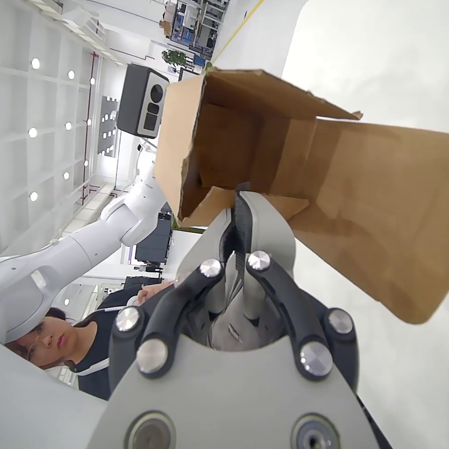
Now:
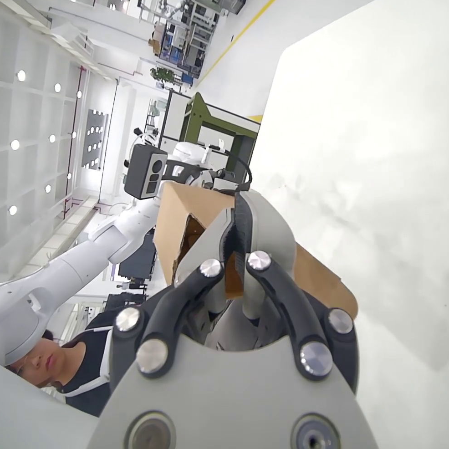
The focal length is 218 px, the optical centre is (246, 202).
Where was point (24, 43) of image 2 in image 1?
[37, 30]
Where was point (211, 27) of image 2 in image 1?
[223, 4]
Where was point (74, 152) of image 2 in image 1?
[90, 139]
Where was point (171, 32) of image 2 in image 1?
[182, 12]
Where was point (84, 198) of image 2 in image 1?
[101, 185]
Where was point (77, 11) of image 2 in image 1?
out of view
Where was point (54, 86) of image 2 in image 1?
[68, 73]
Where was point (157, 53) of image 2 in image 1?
[169, 35]
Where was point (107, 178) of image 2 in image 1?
[122, 164]
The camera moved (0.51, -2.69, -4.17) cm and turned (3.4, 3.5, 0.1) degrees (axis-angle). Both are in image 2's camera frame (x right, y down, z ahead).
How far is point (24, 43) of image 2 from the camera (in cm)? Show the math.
Same point in image 1: (37, 30)
Lens distortion: too large to triangulate
Depth ≈ 326.7 cm
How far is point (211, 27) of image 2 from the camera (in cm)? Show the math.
Same point in image 1: (223, 4)
Lens distortion: too large to triangulate
Depth ≈ 388.5 cm
